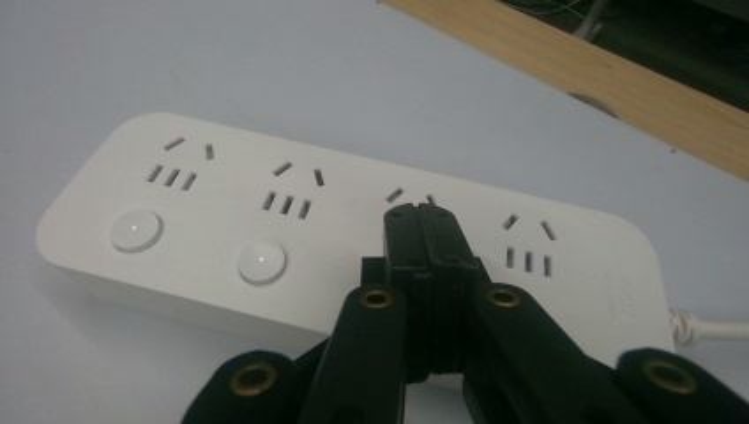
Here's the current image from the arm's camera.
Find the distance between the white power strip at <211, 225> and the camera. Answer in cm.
12
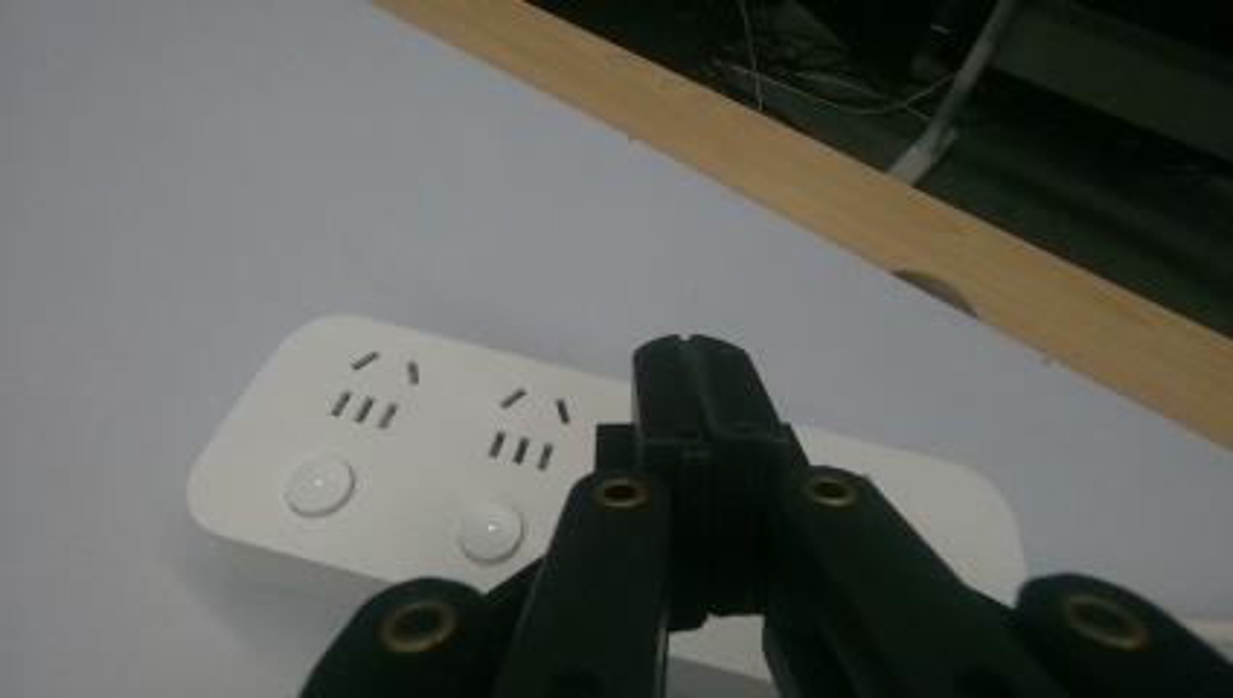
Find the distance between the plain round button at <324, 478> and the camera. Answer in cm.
15
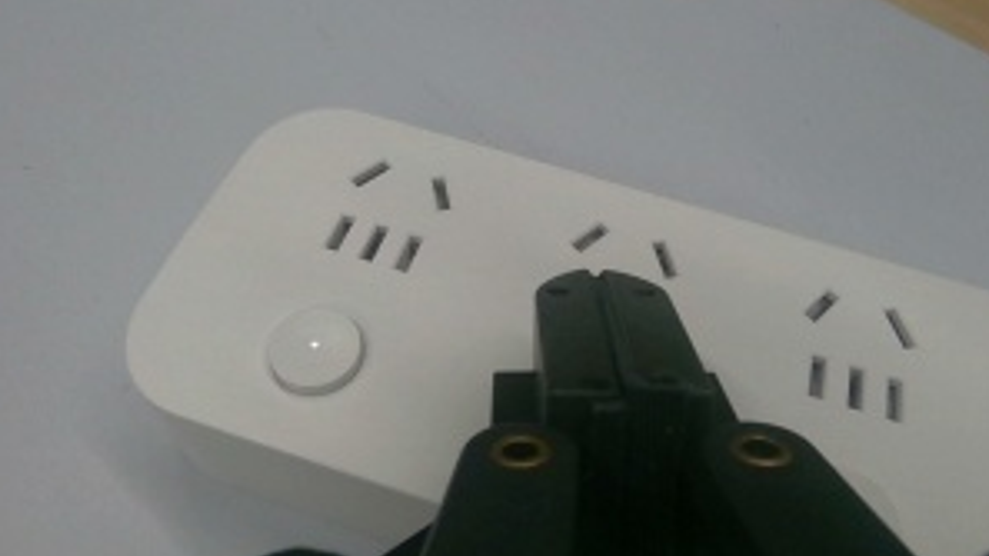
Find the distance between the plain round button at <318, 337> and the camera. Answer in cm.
11
